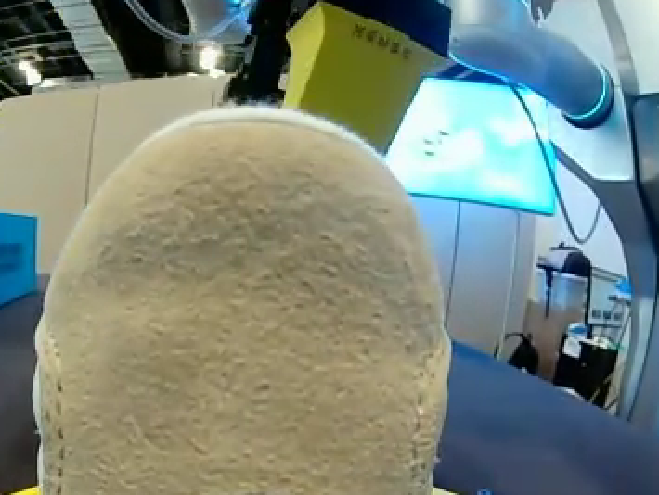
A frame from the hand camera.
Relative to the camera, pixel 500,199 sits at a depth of one hundred eighty-three centimetres.
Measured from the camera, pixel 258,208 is four centimetres away.
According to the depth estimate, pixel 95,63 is four hundred sixty-nine centimetres from the camera.
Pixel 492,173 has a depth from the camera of one hundred eighty-five centimetres.
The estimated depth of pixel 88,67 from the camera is four hundred seventy-eight centimetres.
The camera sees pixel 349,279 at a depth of five centimetres.
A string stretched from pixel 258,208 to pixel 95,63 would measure six hundred thirty-eight centimetres.
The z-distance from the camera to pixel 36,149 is two hundred one centimetres.
